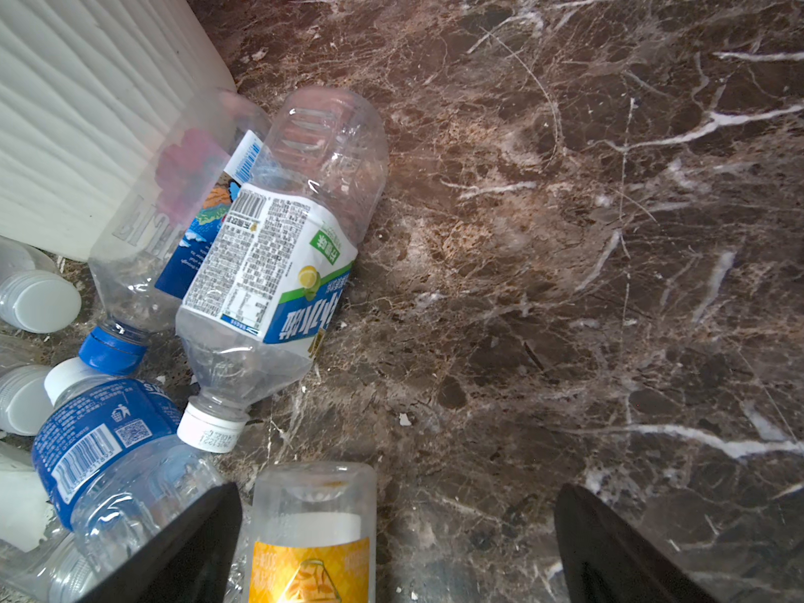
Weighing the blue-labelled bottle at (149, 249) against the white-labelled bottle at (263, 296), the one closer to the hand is the white-labelled bottle.
